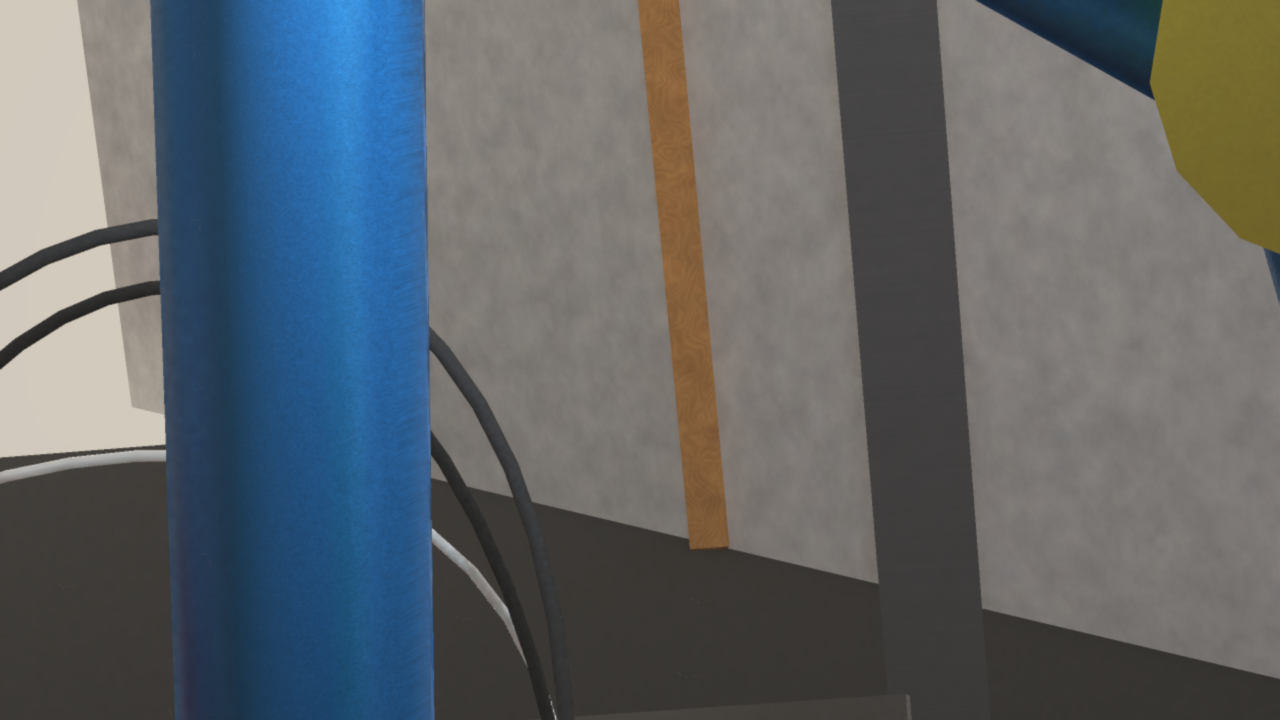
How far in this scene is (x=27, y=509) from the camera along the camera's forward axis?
16.972 feet

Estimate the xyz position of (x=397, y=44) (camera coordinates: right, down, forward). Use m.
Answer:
(-0.071, -0.093, 0.820)

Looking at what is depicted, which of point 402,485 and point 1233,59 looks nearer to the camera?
point 1233,59

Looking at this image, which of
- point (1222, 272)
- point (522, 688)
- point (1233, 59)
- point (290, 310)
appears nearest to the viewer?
point (1233, 59)

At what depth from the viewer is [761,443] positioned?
4316mm

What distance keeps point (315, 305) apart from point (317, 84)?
6.5cm

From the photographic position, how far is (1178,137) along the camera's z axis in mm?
720

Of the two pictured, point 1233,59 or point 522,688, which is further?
point 522,688

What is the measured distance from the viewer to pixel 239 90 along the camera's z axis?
0.806 meters

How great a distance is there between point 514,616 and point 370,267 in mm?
380

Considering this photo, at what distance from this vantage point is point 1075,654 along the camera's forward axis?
12.270 feet

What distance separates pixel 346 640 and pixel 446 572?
3.627 metres

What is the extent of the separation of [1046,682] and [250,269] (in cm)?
292.7

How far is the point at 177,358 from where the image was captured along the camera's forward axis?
2.754 ft

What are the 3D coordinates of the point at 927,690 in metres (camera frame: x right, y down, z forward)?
(0.315, 0.362, 3.053)

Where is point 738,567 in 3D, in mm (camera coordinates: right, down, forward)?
(153, 322, 4320)

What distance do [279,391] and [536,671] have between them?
0.392 m

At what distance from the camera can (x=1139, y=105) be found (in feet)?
11.685

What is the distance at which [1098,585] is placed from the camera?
3.790 m

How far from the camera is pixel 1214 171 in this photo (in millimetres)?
720

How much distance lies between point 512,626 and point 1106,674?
100.63 inches

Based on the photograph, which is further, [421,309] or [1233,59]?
[421,309]

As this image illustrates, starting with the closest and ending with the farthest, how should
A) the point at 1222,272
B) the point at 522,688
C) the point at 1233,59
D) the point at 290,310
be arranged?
the point at 1233,59, the point at 290,310, the point at 1222,272, the point at 522,688
